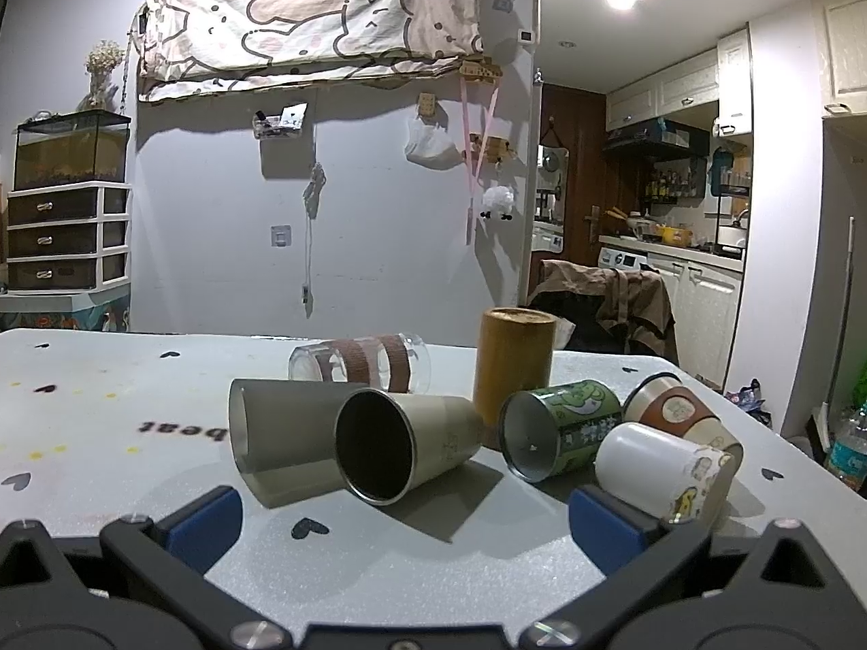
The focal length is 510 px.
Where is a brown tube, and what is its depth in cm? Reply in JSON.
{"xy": [514, 335], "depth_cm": 42.2}
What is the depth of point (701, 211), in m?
2.652
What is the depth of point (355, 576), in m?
0.278
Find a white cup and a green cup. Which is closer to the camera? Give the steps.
White cup: pixel (676, 480), depth ≈ 30.4 cm
Green cup: pixel (552, 431), depth ≈ 36.6 cm
Depths: 30.4 < 36.6
Answer: white cup
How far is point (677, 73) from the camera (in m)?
2.128
